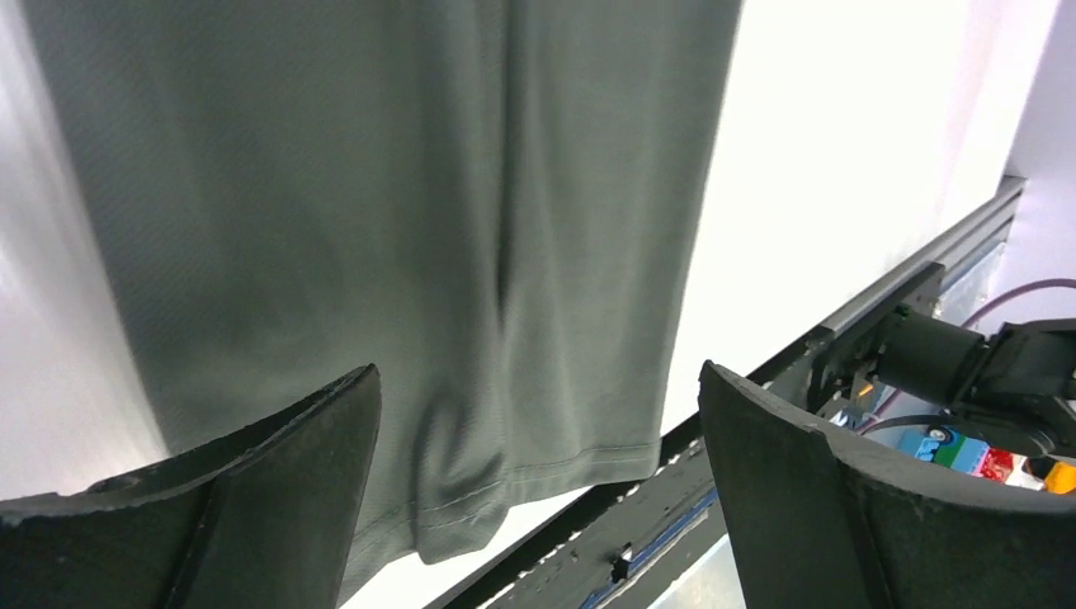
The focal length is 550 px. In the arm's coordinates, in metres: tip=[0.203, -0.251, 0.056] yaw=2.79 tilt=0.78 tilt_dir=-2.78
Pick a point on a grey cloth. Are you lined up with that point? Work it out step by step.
Grey cloth: pixel (390, 178)
Where the gripper would land, going straight down: (474, 330)
Error right in the image ≈ -0.019 m
Error up in the image ≈ 0.048 m
Image right, in the arm's axes = (cos(yaw), sin(yaw)) = (cos(2.79), sin(2.79)) = (-0.939, 0.344)
Image up, in the arm's axes = (-sin(yaw), cos(yaw)) = (-0.344, -0.939)
Move = error right × image right + error up × image up = -0.019 × (-0.939, 0.344) + 0.048 × (-0.344, -0.939) = (0.001, -0.052) m
New position = tip + move = (0.203, -0.251) + (0.001, -0.052) = (0.204, -0.303) m
Length of the move = √(0.001² + (-0.052)²) = 0.052 m
Lined up (within 0.02 m)? 0.052 ≥ 0.02, so no
